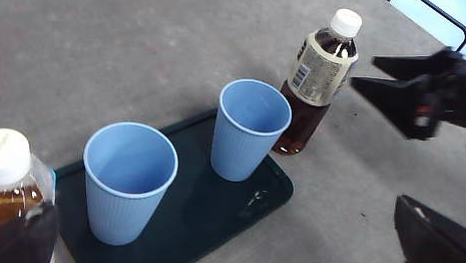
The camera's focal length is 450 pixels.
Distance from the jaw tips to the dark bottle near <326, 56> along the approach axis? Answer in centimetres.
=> 39.2
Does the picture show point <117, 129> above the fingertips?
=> yes
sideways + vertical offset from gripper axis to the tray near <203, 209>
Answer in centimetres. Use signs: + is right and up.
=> -2.9, -23.0
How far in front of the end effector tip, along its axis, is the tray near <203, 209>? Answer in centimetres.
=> 34.5
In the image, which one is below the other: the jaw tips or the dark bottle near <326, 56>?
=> the jaw tips
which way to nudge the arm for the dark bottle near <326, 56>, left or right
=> right
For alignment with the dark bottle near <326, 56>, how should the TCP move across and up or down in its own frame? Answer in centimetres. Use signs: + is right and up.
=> 10.9, -6.0
